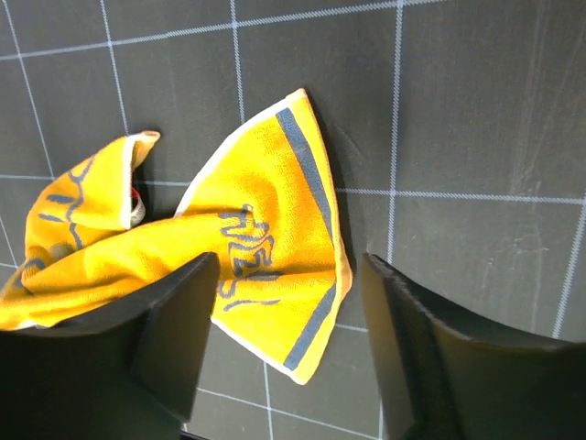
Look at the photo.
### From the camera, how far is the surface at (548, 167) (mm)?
196 millimetres

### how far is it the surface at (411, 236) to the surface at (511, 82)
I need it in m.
0.104 metres

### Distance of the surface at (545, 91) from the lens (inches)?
7.3 inches

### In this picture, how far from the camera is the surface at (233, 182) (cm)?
25.7 centimetres

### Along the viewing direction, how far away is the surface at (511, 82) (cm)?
18.9 centimetres

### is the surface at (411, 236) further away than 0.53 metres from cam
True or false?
false

